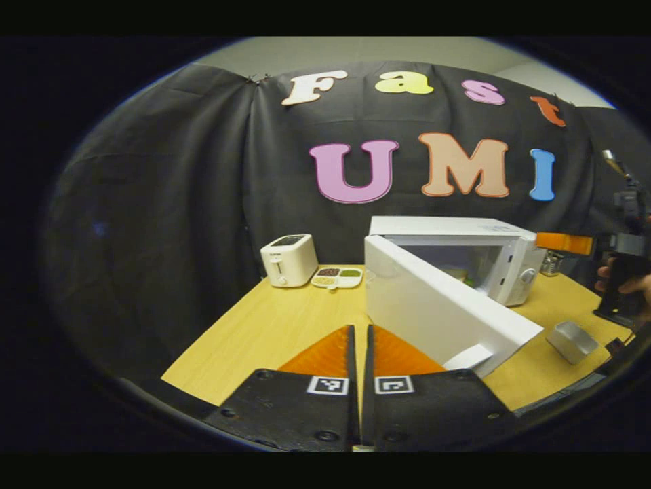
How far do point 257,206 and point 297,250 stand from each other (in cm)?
31.1

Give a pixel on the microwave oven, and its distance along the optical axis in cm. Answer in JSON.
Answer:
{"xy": [466, 255], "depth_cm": 51.8}

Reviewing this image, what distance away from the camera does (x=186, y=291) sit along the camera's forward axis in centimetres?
61.6

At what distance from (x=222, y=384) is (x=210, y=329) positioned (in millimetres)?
206

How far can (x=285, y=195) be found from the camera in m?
0.776

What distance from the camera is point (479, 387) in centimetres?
5.0

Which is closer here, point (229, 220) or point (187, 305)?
point (187, 305)

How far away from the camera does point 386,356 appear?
9.7 centimetres

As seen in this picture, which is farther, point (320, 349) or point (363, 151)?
point (363, 151)

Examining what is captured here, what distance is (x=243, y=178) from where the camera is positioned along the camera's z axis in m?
0.778

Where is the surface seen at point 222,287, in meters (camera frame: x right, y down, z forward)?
(-0.401, 0.181, 0.753)

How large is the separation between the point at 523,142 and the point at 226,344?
1186 millimetres

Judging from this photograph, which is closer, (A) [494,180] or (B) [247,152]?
(A) [494,180]

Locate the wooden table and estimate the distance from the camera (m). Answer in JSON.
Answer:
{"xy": [268, 326], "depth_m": 0.467}

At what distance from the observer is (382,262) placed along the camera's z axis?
12.34 inches

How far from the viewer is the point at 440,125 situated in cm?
55.4

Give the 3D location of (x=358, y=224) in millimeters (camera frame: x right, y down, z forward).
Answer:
(115, -81, 759)

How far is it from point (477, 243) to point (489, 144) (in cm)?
50.3

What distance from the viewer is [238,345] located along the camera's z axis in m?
0.395
